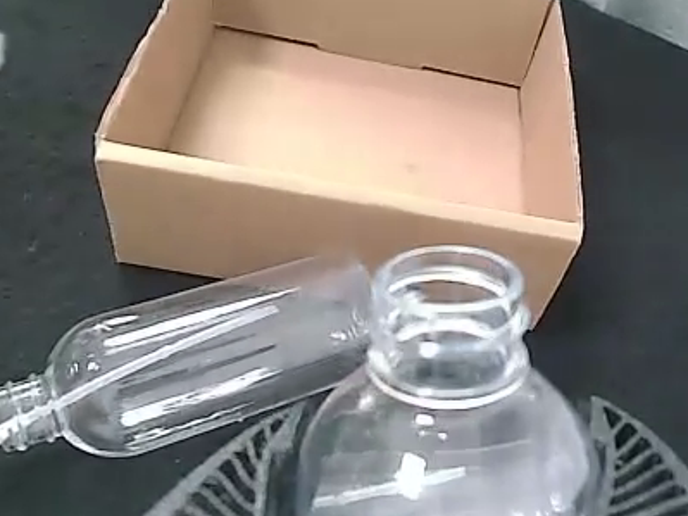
Operator: Judging from the image, how far is the point at (71, 273) from the point at (581, 327)? I need it in metres.
Robot: I'd say 0.179 meters.
Operator: Judging from the image, how far is the point at (583, 389) from the open bottle seen at (440, 478)? I need it in metres.
Robot: I'd say 0.174 meters.
Operator: Judging from the image, how far is the point at (495, 159) from the point at (523, 218)? I need it in metres.
Robot: I'd say 0.089 meters.
Operator: Judging from the image, how far is the point at (569, 244) from the point at (619, 42)? I need it in metres.
Robot: I'd say 0.197 meters.
Operator: how far away is the point at (71, 273) from the camera in this shot
I need it in metres.
Robot: I'd say 0.273 meters.
Operator: Which is closest to the camera between the open bottle seen at (440, 478) and the point at (523, 218)?
Robot: That would be the open bottle seen at (440, 478).
Operator: closest to cam between the point at (569, 244) and the point at (495, 159)?
Robot: Going with the point at (569, 244).
Operator: The point at (583, 389) and the point at (619, 42): how much farther off is the second one? I need it in metres.
Robot: Approximately 0.131 meters.
